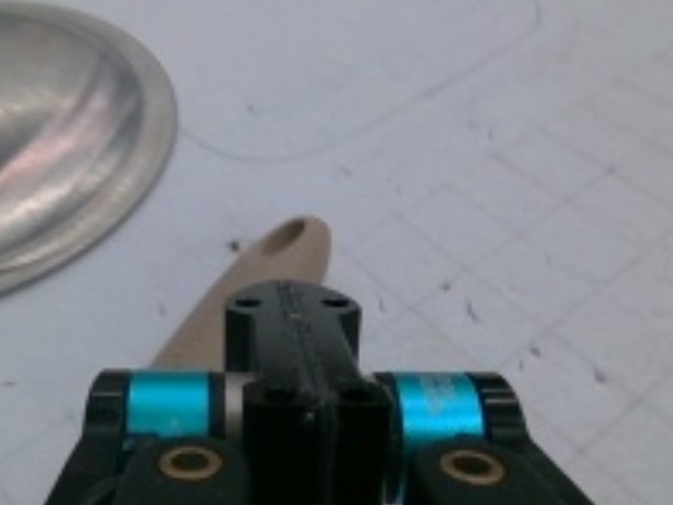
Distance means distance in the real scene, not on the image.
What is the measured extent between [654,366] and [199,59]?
162mm

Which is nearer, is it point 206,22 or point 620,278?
point 620,278

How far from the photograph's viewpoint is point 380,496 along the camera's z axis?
0.067m

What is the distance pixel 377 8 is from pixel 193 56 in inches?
2.78

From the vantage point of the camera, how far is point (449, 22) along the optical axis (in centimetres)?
27.2

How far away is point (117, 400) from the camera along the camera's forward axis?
67 mm

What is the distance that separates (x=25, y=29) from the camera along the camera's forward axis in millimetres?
243

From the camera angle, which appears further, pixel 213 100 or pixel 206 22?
pixel 206 22

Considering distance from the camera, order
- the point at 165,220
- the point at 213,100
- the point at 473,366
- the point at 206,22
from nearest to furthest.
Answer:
the point at 473,366 → the point at 165,220 → the point at 213,100 → the point at 206,22

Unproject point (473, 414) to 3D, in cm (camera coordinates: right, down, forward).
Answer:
(1.3, 1.5, 7.2)

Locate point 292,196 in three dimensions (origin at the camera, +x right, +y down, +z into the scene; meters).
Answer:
(-0.013, -0.015, 0.204)

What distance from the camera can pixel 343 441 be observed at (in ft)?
0.214

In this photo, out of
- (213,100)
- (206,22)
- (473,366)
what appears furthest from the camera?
(206,22)

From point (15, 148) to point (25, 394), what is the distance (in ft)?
0.258

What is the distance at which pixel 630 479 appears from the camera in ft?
0.509

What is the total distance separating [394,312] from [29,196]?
99 millimetres

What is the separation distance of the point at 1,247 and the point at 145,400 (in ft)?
0.422

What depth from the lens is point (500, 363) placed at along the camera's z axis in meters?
0.172

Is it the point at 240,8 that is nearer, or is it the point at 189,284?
the point at 189,284

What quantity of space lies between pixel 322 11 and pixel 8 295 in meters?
0.157

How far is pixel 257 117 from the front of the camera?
0.746ft

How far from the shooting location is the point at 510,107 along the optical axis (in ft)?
0.786

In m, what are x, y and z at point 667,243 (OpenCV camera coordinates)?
(0.082, -0.002, 0.203)
